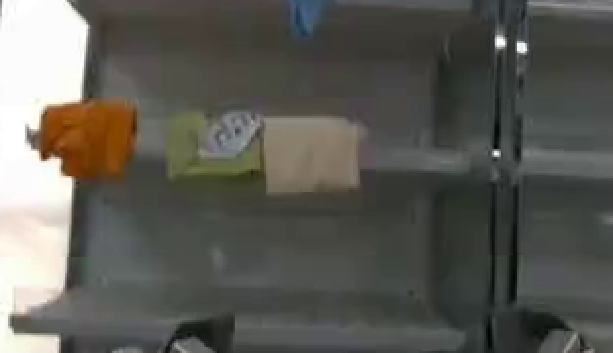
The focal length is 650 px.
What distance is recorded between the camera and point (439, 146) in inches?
63.74

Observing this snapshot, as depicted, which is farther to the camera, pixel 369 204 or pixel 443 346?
pixel 369 204

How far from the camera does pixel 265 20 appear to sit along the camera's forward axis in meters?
1.502

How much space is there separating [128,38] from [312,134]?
0.674m

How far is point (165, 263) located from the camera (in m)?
1.666

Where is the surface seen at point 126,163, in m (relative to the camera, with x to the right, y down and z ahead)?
(-0.350, -0.024, 1.298)

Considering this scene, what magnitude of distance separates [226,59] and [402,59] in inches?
18.02

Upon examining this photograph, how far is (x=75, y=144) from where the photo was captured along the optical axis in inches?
51.00

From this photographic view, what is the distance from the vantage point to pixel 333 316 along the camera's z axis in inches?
54.50

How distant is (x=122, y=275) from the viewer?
1.668 meters

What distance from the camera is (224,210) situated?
166.6 cm

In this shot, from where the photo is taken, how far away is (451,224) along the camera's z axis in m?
1.513

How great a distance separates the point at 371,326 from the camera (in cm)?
132.4

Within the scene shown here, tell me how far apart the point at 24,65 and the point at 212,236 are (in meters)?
0.781

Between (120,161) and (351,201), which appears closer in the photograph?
(120,161)

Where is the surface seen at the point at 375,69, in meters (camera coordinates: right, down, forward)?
(0.182, -0.277, 1.692)

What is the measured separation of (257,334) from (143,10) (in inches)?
30.09

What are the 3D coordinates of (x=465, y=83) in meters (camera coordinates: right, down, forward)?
(0.350, -0.203, 1.408)

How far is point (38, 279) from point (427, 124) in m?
1.178

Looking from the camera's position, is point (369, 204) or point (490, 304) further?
point (369, 204)

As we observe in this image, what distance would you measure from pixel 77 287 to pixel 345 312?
2.275 ft
